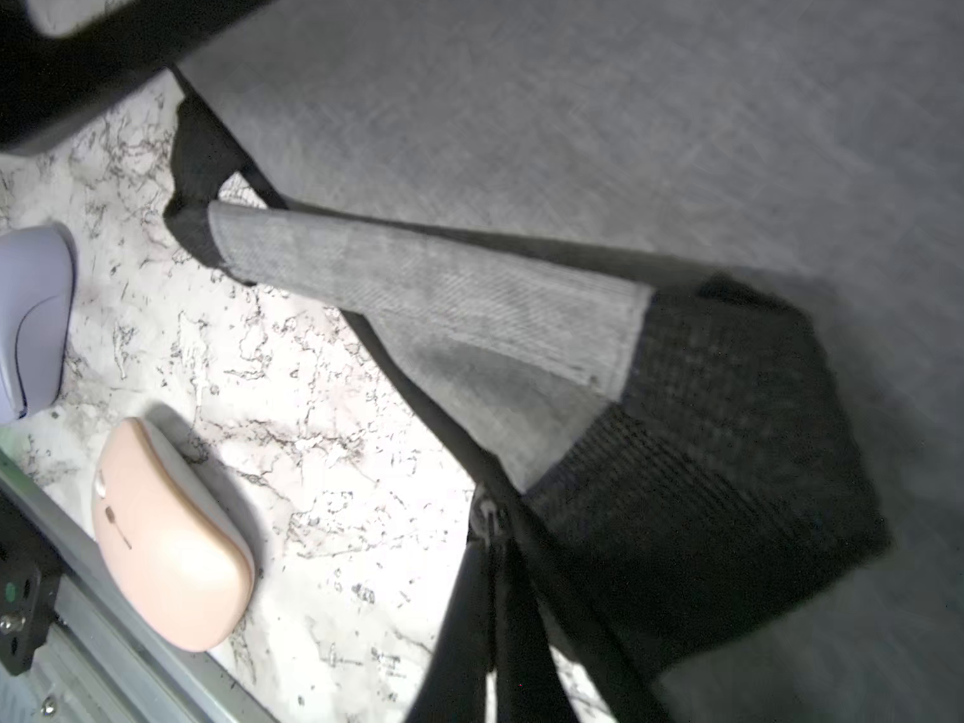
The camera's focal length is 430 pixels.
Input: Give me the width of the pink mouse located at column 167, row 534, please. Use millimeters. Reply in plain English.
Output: The span of the pink mouse located at column 167, row 534 from edge to edge is 56 millimeters.
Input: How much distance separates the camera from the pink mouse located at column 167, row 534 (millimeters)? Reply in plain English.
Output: Relative to the camera, the pink mouse located at column 167, row 534 sits at a depth of 181 millimeters.
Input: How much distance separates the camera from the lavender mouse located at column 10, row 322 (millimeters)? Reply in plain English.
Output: As far as I can tell, the lavender mouse located at column 10, row 322 is 233 millimeters from the camera.
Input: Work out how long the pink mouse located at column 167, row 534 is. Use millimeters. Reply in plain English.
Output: Lengthwise, the pink mouse located at column 167, row 534 comes in at around 101 millimeters.
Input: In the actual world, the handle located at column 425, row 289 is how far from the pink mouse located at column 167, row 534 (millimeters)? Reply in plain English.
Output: Between the handle and the pink mouse located at column 167, row 534, the distance is 177 millimeters.
